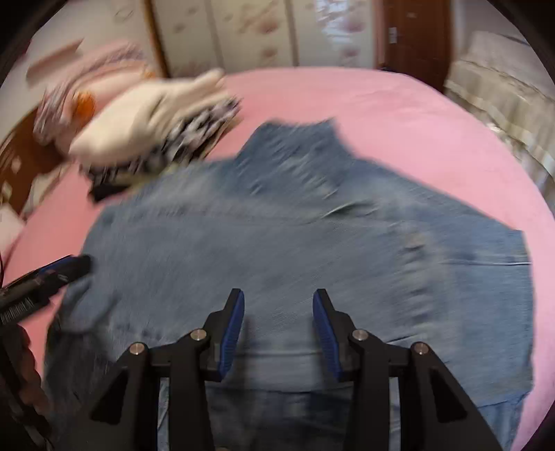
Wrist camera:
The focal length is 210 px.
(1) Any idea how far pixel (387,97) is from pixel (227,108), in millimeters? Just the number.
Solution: 466
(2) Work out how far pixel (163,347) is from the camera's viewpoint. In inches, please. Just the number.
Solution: 2.8
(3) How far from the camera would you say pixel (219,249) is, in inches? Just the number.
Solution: 7.6
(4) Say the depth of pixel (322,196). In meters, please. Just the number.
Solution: 0.219
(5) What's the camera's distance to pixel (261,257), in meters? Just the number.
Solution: 0.184
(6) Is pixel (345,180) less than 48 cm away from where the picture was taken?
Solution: yep
